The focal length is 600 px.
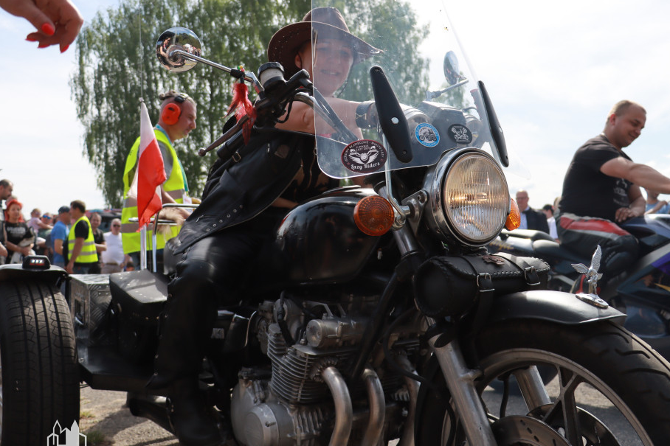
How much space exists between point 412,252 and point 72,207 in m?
7.76

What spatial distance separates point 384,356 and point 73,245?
24.5 ft

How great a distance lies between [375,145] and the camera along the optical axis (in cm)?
178

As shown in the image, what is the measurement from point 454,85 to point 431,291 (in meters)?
0.73

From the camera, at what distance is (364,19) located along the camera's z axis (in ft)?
6.32

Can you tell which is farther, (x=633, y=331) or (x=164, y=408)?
(x=633, y=331)

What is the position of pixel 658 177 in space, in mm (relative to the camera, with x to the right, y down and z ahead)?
(2207, -312, 4136)

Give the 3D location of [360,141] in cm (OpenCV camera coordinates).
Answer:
(8, -24, 179)

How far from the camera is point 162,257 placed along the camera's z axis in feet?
10.9

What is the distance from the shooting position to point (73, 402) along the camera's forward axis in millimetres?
2562

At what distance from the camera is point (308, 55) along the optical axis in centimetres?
263

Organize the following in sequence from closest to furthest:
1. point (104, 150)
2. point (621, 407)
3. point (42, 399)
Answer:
1. point (621, 407)
2. point (42, 399)
3. point (104, 150)

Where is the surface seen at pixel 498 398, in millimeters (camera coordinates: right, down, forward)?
(1078, 1159, 3960)

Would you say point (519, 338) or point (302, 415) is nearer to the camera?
point (519, 338)

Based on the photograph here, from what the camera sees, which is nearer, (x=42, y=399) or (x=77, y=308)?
(x=42, y=399)

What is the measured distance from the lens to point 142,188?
347 centimetres

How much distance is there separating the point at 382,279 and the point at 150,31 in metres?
15.5

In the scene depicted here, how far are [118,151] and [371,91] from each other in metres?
20.3

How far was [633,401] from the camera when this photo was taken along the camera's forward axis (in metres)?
1.32

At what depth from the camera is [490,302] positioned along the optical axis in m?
1.58

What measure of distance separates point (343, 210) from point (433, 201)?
1.16 ft

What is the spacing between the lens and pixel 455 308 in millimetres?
1555

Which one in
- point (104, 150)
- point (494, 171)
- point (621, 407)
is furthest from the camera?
point (104, 150)
